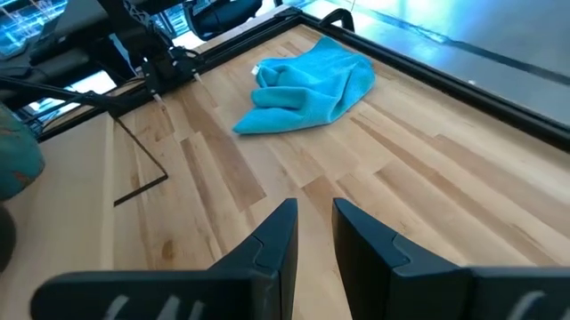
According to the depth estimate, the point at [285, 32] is 30 inches from the camera.
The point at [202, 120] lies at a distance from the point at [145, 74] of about 10 inches.
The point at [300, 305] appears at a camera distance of 12 inches.
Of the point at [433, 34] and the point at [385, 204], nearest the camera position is the point at [385, 204].
